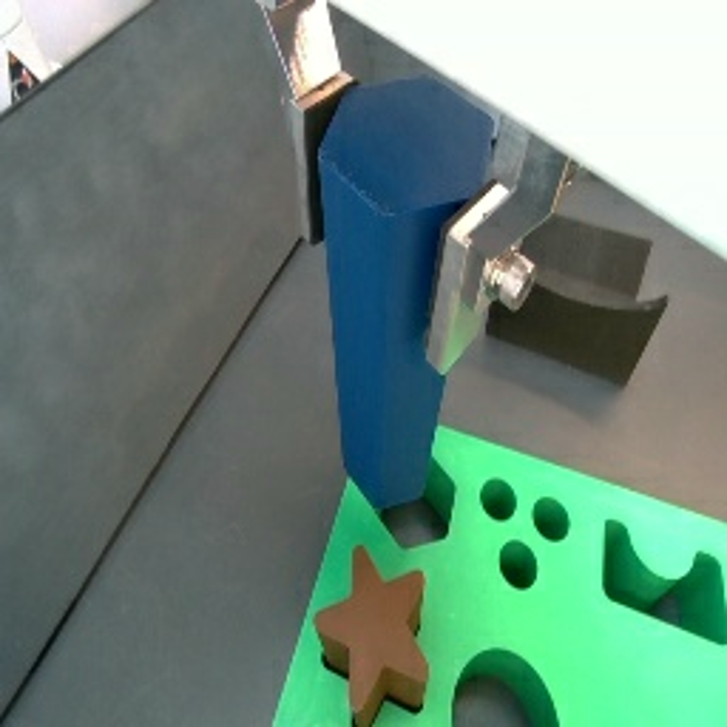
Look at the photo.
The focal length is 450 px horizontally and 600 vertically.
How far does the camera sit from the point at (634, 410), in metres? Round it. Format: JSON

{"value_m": 0.36}

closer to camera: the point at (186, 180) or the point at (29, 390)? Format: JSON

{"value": "point at (29, 390)"}

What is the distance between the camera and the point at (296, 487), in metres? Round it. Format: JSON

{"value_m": 0.35}

